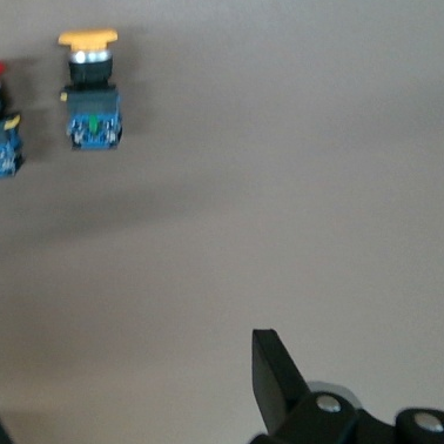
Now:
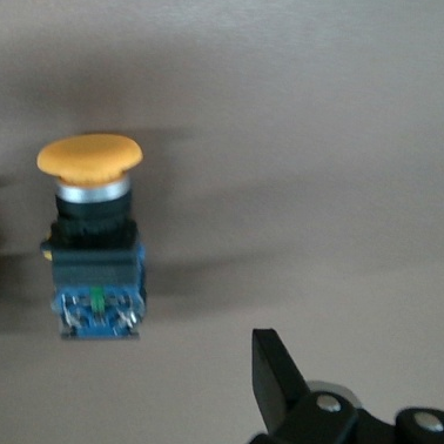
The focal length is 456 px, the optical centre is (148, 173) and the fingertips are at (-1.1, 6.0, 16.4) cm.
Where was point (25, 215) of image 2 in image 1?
[48, 81]
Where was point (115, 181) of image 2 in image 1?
[103, 50]
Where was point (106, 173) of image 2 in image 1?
[97, 43]
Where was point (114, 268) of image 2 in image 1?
[103, 102]
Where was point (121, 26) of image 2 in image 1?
out of view
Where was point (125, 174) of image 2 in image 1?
[108, 46]
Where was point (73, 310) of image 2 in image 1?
[79, 131]
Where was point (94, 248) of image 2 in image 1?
[91, 89]
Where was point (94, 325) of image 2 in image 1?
[91, 141]
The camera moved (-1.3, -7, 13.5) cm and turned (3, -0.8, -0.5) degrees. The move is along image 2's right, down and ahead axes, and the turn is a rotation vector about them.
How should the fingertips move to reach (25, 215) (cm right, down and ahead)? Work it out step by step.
Match in image 1: (48, 81)
Lens distortion: small
With the camera's turn undone = (48, 81) rotated by (-3, 0.8, 0.5) degrees = (56, 105)
Parallax in y = 105 − 215 = -110 px
Pixels from centre = 105 − 173 = -68 px
Depth = (focal length × move down − pixels from centre × move ahead) ÷ parallax = (456 × (-7) − (-68) × 13.5) ÷ (-110) = (-3192 − (-918)) ÷ (-110) = -2274 ÷ (-110) = 20.7 cm
Right of the camera = (x − centre x) × depth ÷ focal length = (25 − 148) × 20.7 ÷ 456 = -5.6 cm
Down from the camera = (y − centre y) × depth ÷ focal length = (215 − 173) × 20.7 ÷ 456 = 1.9 cm
Offset = (right, down, depth) − fingertips = (-5.6, 1.9, 20.7) − (-1.1, 6.0, 16.4) = (-4.5, -4.1, 4.3) cm
Would closing now pinch that exact spot? no
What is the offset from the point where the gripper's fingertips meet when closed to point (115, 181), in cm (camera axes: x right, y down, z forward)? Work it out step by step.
Match in image 1: (103, 50)
Lens distortion: small
With the camera's turn undone = (103, 50) rotated by (-3, 0.8, 0.5) degrees = (111, 75)
Parallax in y = 75 − 181 = -106 px
Pixels from centre = 75 − 173 = -98 px
Depth = (focal length × move down − pixels from centre × move ahead) ÷ parallax = (456 × (-7) − (-98) × 13.5) ÷ (-106) = (-3192 − (-1323)) ÷ (-106) = -1869 ÷ (-106) = 17.6 cm
Right of the camera = (x − centre x) × depth ÷ focal length = (115 − 148) × 17.6 ÷ 456 = -1.3 cm
Down from the camera = (y − centre y) × depth ÷ focal length = (181 − 173) × 17.6 ÷ 456 = 0.3 cm
Offset = (right, down, depth) − fingertips = (-1.3, 0.3, 17.6) − (-1.1, 6.0, 16.4) = (-0.2, -5.7, 1.2) cm
Would closing now pinch that exact spot? no
